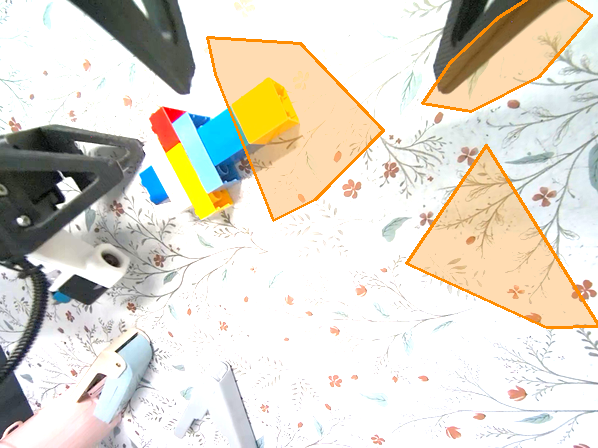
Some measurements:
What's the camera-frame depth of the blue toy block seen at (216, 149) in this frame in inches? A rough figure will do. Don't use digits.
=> Eight inches.
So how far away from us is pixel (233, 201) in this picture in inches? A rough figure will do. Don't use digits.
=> Ten inches.
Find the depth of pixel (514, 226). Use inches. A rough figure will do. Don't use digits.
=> Seven inches.
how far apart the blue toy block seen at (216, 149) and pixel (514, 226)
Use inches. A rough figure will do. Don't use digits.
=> Ten inches.
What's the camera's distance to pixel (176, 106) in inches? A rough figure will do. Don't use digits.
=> Ten inches.
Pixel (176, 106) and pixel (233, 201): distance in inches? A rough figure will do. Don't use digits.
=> Four inches.
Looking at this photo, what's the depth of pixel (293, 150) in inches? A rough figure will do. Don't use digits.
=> Nine inches.
